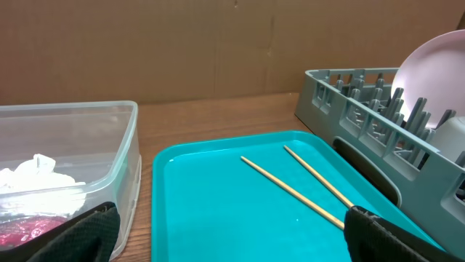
(1) Give me the fingertip distance to the chopstick at (331,218). (Unit: millimetres)
Solution: About 252 millimetres
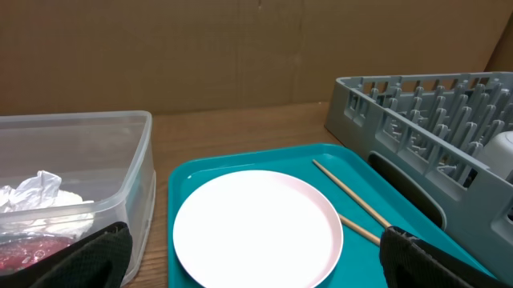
(2) Give me the fingertip distance to the chopstick at (365,206). (Unit: millimetres)
Solution: About 292 millimetres
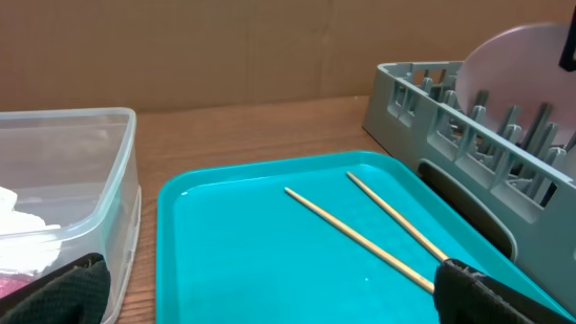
(3) Give me the fingertip distance to the chopstick at (416,277). (Unit: millimetres)
Solution: About 252 millimetres
